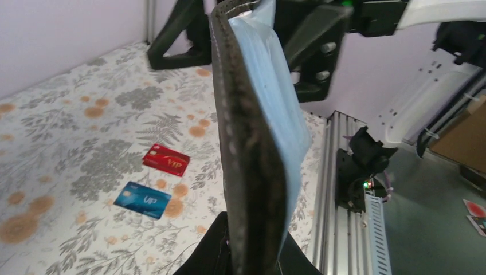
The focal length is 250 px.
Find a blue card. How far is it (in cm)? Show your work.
Pixel: (140, 199)
Edge pixels: (121, 192), (165, 207)
Size in the image = √((165 - 121)² + (207 - 192)²) = 46 px
Real size ≈ 8.3 cm
Depth = focal length · real size / size in the image = 250 · 8.3 / 46 = 45.1 cm
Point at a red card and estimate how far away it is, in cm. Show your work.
Pixel: (163, 158)
Edge pixels: (147, 153), (186, 166)
Size in the image = √((186 - 147)² + (166 - 153)²) = 41 px
Real size ≈ 8.8 cm
Depth = focal length · real size / size in the image = 250 · 8.8 / 41 = 53.7 cm
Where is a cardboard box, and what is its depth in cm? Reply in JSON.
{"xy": [459, 145], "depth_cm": 79.3}
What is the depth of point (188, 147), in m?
0.566
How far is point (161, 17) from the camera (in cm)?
85.9
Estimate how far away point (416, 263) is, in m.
0.501
